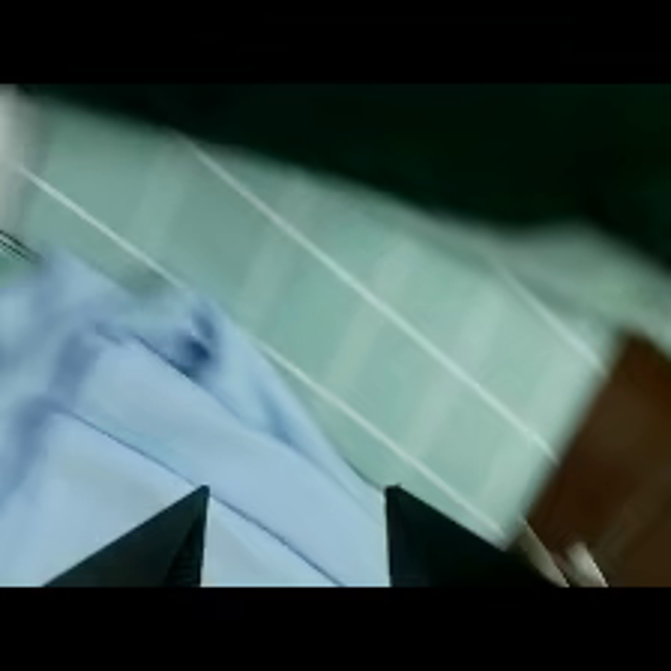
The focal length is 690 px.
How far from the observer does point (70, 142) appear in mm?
323

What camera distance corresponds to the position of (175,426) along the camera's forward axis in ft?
1.149

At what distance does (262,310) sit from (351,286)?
5.1cm

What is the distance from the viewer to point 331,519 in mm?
382

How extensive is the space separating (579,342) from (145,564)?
0.344m

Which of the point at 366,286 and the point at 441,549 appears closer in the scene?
the point at 441,549

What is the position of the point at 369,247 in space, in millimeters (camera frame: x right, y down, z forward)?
(42, -68, 370)

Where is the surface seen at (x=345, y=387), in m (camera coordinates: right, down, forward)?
(0.031, 0.009, 0.388)

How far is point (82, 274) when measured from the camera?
0.331 meters

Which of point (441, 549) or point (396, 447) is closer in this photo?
point (441, 549)

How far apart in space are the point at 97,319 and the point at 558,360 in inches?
10.53

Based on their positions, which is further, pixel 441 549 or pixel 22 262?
pixel 22 262

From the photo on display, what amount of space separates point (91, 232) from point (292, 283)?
0.105m

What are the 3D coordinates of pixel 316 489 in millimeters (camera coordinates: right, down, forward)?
(14, 64, 376)

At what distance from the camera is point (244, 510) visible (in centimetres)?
36.7

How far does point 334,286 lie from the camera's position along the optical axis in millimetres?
372

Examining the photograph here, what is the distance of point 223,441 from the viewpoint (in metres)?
0.357

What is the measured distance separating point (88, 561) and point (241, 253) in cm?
23.8

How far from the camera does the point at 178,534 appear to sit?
15.8 centimetres

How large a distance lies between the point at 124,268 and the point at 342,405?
0.142 m

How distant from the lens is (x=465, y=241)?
380 mm
